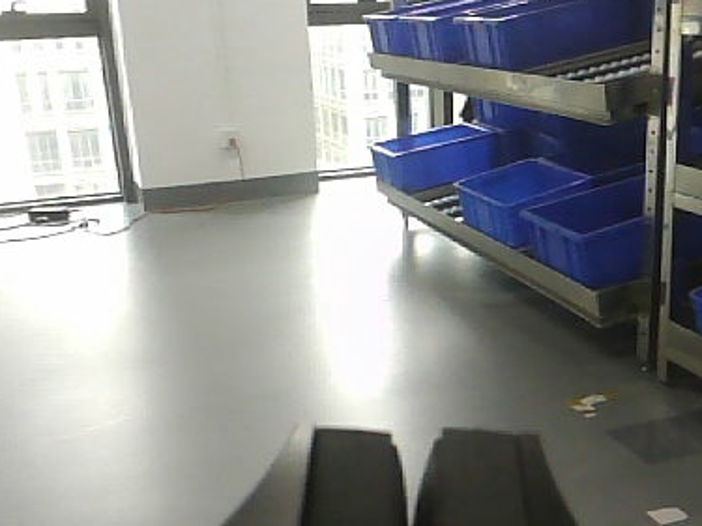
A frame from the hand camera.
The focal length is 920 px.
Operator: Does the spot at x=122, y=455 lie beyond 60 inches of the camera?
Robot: yes
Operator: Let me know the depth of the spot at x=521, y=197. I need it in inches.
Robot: About 124.6 inches.
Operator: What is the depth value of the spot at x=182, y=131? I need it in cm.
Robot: Around 434.8 centimeters.
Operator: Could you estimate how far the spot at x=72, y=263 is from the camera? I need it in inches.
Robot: I'd say 141.6 inches.
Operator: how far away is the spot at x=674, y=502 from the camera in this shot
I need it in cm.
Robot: Close to 173.7 centimeters.
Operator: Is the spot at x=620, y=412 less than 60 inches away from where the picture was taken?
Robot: no
